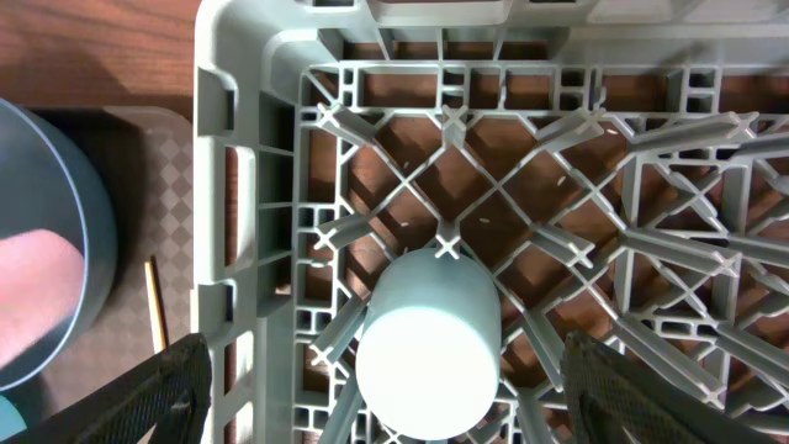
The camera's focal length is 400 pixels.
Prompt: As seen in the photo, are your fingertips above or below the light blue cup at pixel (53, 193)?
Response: Below.

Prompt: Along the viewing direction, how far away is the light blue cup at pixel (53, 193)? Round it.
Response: Approximately 29 cm.

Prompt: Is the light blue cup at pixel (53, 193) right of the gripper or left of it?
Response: Left.

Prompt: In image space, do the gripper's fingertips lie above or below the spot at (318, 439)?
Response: Above.

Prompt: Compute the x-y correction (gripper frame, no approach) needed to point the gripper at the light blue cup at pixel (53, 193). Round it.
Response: 25 cm to the left; 3 cm down.

